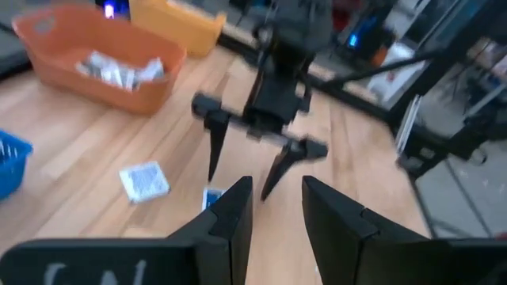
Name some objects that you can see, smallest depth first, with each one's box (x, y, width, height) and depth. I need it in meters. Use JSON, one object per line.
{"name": "blue plastic basket", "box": [0, 130, 32, 70], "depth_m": 0.245}
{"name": "blue and white packet", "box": [120, 162, 50, 41], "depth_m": 0.323}
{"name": "orange plastic basket", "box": [13, 4, 173, 111], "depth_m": 0.394}
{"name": "silver packet", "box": [76, 51, 88, 40], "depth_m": 0.430}
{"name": "yellow plastic bin", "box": [129, 0, 98, 57], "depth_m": 0.548}

